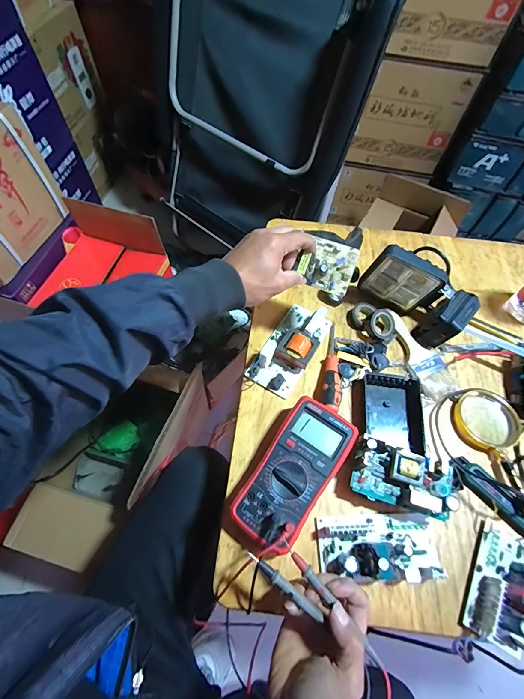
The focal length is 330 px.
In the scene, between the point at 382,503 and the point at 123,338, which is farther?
the point at 382,503

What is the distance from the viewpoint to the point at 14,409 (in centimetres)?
26.4

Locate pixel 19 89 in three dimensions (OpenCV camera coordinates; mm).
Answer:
(-704, -755, 963)

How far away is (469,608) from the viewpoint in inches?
15.31

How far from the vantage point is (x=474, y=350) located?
21.93 inches

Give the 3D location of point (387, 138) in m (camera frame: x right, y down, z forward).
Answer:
(0.419, -0.702, 1.107)

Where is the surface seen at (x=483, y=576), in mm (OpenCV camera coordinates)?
(269, 276, 403)

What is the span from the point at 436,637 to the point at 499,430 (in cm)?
28.4

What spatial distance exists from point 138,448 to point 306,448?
558 mm

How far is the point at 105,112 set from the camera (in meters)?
1.38

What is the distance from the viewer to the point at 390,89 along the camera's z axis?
1.00m

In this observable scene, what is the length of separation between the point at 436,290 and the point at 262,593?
0.49 metres

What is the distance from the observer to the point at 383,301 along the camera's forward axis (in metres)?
0.61

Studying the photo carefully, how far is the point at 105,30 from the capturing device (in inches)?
48.57

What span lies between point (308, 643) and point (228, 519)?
0.15 m

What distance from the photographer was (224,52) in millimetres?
839

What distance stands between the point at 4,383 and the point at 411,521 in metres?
0.47

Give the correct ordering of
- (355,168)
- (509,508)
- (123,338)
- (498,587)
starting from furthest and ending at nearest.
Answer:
(355,168) > (509,508) > (498,587) > (123,338)

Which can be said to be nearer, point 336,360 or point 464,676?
point 336,360

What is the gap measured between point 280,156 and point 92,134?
1000 millimetres

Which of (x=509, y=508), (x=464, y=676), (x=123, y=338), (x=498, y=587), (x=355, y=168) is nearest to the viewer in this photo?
(x=123, y=338)

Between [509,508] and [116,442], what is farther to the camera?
[116,442]

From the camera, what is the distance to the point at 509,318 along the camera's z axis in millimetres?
600
